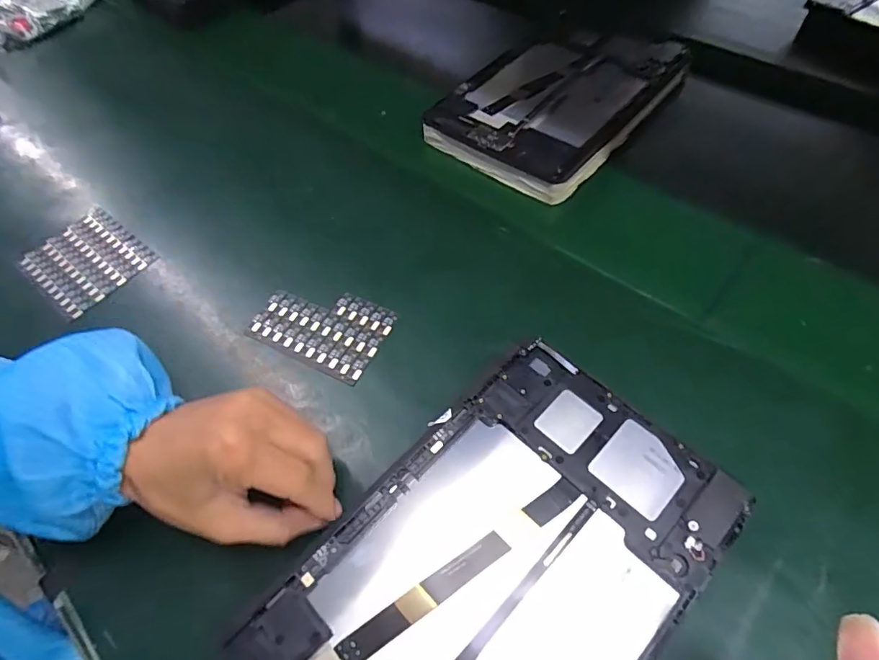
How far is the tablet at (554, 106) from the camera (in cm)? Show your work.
Opposite edges: (522, 192), (675, 41)
Real size: about 21.1 cm
Size in pixels = sqrt((675 - 522)^2 + (192 - 41)^2) = 215 px
Focal length: about 500 px
Depth = focal length * real size / size in pixels = 500 * 21.1 / 215 = 49.1 cm
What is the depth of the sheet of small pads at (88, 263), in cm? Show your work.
Opposite edges: (42, 292), (128, 230)
Real size: about 9.1 cm
Size in pixels = sqrt((128 - 42)^2 + (292 - 230)^2) = 106 px
Depth = focal length * real size / size in pixels = 500 * 9.1 / 106 = 42.9 cm
